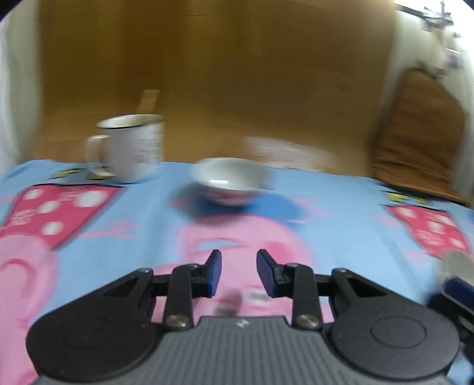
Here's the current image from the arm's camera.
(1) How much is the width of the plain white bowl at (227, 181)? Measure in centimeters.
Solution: roughly 8 cm
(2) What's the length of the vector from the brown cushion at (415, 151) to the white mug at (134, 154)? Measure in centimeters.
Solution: I'd say 61 cm.
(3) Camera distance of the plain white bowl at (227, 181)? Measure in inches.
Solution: 11 in.
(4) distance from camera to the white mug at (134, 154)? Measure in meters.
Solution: Looks like 0.27 m.
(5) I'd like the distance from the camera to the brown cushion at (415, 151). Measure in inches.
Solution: The brown cushion at (415, 151) sits about 17 in away.
